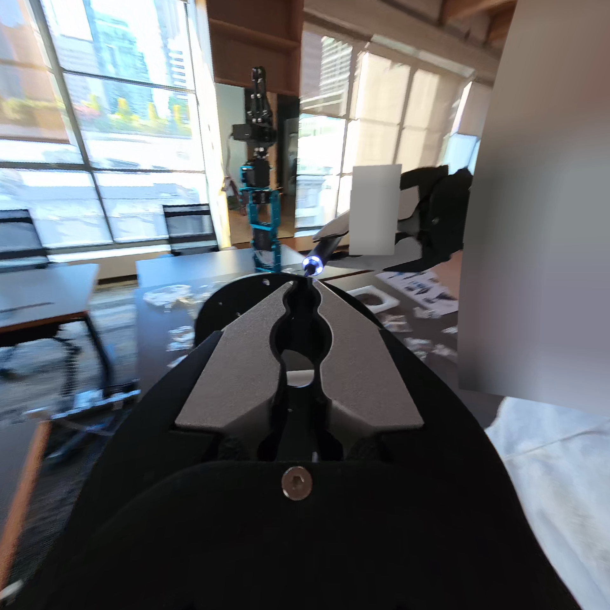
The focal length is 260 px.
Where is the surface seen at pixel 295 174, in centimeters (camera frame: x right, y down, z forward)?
(-11.9, -165.7, 324.3)

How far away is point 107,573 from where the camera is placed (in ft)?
0.131

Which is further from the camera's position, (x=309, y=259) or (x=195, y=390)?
(x=309, y=259)

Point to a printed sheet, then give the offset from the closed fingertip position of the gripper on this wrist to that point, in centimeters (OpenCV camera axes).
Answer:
(421,290), offset (36.9, -3.1, 65.9)

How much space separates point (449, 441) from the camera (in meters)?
0.060

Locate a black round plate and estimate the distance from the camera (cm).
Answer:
[227, 297], 16.5 cm

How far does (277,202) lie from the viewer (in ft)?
1.485

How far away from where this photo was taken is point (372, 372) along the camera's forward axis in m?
0.078

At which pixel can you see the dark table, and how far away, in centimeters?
[185,264], 193.1 centimeters

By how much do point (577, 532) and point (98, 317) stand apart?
3.069 m

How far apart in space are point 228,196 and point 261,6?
1815mm

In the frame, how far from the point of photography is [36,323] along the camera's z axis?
3.953ft

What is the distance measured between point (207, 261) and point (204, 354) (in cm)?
206.9

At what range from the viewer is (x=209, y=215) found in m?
2.486

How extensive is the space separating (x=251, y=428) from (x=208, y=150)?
3.642 meters

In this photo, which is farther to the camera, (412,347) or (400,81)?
(400,81)

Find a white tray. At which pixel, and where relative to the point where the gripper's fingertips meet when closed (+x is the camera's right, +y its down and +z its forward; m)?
(371, 297), offset (0.198, -0.009, 0.608)

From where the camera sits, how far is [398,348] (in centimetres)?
8.7

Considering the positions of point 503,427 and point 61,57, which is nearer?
point 503,427

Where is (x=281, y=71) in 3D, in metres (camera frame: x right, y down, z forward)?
(-0.254, -2.582, 2.824)

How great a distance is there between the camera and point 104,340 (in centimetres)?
211.5
